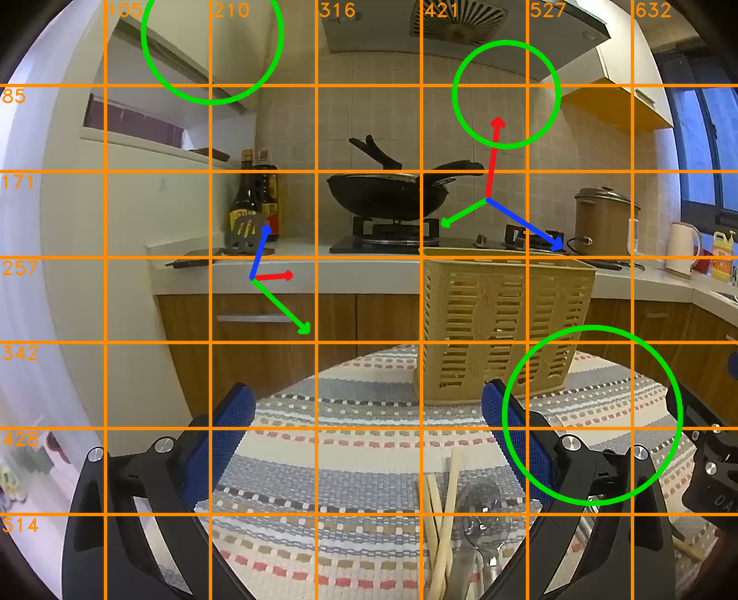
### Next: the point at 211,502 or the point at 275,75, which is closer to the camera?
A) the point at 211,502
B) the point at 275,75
A

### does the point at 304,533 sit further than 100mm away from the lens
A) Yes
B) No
A

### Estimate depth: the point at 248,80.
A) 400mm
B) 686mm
B

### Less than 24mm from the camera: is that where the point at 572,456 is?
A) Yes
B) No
B

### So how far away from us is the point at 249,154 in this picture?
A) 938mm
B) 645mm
B

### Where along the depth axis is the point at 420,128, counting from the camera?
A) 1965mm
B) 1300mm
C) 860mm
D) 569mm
C

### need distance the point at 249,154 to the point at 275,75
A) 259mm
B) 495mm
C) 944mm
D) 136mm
B

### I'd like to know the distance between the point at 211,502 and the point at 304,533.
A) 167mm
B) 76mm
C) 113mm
B

